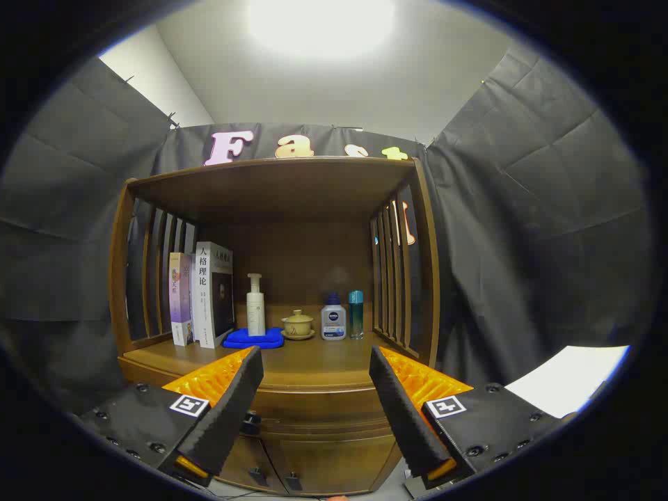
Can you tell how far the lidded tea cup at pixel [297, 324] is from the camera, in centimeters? 51.5 cm
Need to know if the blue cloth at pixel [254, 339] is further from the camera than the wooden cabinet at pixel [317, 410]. yes
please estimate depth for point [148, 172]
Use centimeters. 90.1 cm
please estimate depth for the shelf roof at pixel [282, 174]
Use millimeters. 370 mm
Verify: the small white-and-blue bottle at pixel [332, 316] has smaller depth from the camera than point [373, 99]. yes
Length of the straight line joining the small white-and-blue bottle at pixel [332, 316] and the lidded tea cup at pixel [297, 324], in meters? 0.088 m
